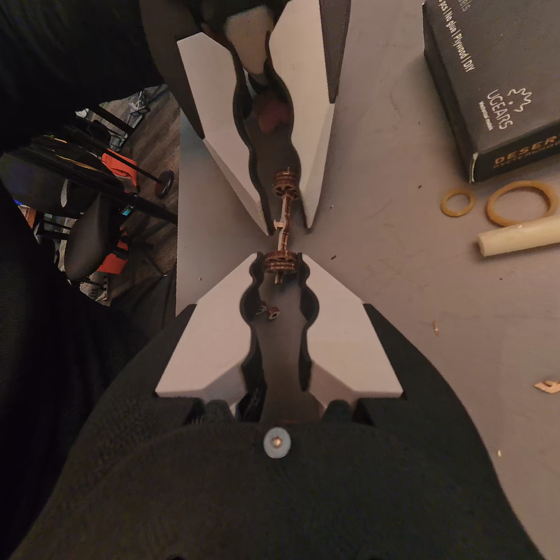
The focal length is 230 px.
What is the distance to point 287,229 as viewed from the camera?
0.150 metres

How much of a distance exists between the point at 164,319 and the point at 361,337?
25.2cm

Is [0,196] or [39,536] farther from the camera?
[0,196]

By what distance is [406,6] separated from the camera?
147mm

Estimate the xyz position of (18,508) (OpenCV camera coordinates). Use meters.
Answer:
(-0.157, 0.137, 0.141)

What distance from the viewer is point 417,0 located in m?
0.144

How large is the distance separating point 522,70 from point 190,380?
0.508 feet

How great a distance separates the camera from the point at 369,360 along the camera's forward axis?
2.82 inches

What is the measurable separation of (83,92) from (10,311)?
0.697 feet

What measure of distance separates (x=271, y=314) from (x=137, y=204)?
0.584 meters

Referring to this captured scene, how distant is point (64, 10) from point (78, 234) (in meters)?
1.634

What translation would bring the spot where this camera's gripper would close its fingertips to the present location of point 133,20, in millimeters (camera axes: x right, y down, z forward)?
(-112, -183, 26)

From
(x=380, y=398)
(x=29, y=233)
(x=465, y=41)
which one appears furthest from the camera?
(x=29, y=233)

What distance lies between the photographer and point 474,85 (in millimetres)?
94

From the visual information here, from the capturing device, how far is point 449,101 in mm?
106

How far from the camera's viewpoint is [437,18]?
109 mm

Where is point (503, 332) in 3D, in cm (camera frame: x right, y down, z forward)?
(8.7, 2.0, 9.2)

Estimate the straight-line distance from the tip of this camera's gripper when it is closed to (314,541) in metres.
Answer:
0.128

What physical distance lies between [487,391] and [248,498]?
9.9cm

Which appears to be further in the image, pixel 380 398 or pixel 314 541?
pixel 380 398

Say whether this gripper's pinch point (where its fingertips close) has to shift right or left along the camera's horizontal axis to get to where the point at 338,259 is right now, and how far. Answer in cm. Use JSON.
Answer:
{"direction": "right", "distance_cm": 3.4}

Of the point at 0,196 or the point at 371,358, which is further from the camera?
the point at 0,196

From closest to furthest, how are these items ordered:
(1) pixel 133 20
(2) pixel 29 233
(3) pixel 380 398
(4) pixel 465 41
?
1. (3) pixel 380 398
2. (4) pixel 465 41
3. (1) pixel 133 20
4. (2) pixel 29 233

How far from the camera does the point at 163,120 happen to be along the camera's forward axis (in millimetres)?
2230

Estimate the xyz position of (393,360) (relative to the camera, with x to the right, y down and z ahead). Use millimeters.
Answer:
(35, 25, 72)

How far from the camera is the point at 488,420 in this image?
0.089 metres

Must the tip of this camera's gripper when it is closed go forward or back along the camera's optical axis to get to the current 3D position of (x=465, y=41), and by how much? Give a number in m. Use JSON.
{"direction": "back", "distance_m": 0.053}
